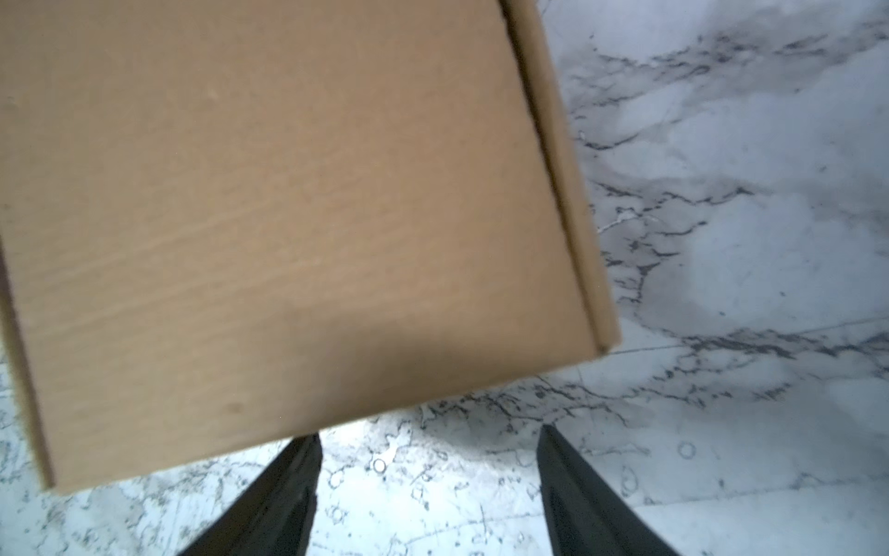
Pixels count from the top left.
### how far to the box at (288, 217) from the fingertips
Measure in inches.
around 2.9 in

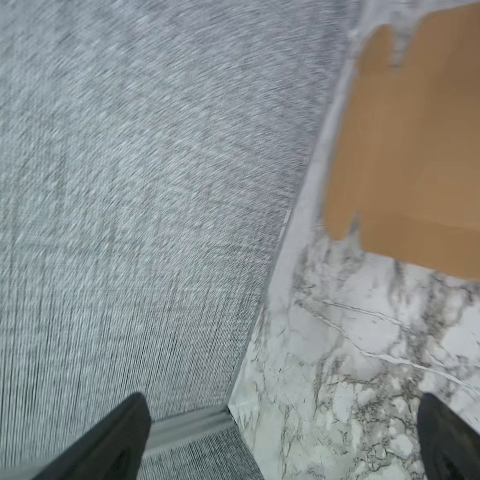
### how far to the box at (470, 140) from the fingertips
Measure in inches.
around 13.8 in

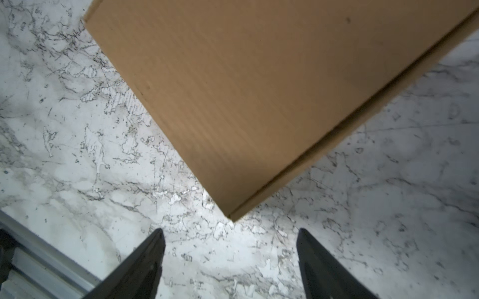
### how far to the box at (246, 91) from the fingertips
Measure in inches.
around 3.0 in

